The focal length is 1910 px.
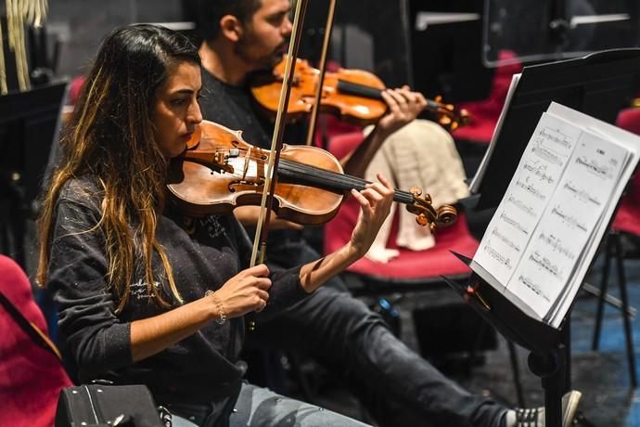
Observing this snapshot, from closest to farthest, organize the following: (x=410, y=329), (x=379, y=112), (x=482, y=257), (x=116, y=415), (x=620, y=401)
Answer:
(x=116, y=415)
(x=482, y=257)
(x=379, y=112)
(x=620, y=401)
(x=410, y=329)

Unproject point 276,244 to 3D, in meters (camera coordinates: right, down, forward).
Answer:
(-0.13, 0.09, 5.55)

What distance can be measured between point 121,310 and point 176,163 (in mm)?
411

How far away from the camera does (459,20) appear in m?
9.10

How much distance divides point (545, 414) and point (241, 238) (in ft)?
2.77

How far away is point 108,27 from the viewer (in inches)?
435

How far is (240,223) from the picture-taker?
471 centimetres

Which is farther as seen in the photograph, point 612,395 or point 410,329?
point 410,329

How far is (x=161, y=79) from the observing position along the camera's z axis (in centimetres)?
377

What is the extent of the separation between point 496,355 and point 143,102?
3866mm

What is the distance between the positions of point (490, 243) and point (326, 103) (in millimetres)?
1985

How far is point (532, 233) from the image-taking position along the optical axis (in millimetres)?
3530

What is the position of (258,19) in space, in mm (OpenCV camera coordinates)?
(-175, -550, 5408)

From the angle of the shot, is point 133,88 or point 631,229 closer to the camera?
point 133,88

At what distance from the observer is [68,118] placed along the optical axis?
4040 mm

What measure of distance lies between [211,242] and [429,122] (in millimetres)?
3320

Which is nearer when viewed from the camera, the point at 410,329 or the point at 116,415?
the point at 116,415

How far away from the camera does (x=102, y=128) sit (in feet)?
12.5

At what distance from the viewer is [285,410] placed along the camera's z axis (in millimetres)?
4170

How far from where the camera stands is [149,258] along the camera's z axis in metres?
3.75

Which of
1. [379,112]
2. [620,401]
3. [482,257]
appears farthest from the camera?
[620,401]

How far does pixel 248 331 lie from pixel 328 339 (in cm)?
24

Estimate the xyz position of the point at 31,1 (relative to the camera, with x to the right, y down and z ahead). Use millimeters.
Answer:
(-1018, -747, 6727)
